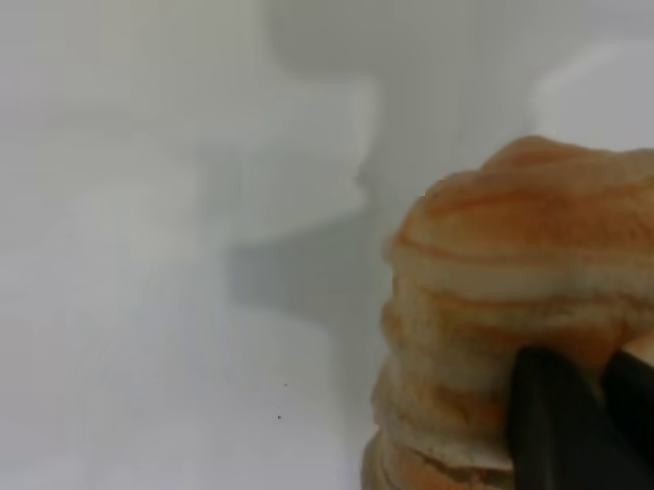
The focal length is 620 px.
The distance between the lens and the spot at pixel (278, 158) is 214 millimeters.
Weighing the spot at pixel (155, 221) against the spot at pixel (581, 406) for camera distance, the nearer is the spot at pixel (581, 406).
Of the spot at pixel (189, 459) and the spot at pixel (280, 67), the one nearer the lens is the spot at pixel (280, 67).
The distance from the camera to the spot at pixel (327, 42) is 202 millimeters.
